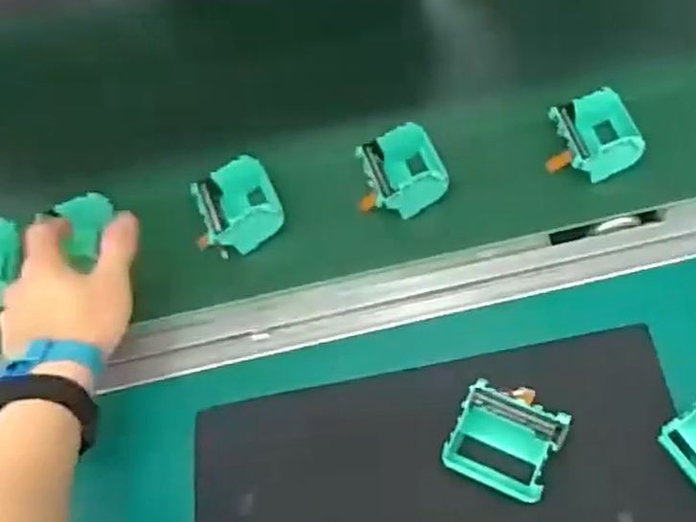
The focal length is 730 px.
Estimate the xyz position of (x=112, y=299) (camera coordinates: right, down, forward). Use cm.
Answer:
(-16.7, 2.9, 58.0)

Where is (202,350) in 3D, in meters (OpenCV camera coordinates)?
(-0.105, 0.070, 0.589)

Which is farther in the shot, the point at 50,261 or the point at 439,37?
the point at 439,37

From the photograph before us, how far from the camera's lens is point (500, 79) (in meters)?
0.80

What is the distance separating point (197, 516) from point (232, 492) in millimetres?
31

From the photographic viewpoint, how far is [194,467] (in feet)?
1.81

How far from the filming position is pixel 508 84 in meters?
0.80

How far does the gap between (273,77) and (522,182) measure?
28.4 cm

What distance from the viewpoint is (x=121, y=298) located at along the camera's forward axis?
1.918ft

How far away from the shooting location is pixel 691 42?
724 millimetres

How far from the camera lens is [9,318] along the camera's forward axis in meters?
0.58

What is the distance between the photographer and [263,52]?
2.533ft

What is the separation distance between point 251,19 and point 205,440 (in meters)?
0.43

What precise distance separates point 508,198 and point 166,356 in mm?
406

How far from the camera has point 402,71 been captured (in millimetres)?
803

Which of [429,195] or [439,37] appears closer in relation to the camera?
[429,195]

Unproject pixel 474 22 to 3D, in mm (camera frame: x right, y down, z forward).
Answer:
(145, -262, 796)

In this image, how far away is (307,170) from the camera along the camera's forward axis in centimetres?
79.3

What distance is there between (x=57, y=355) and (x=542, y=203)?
1.635ft
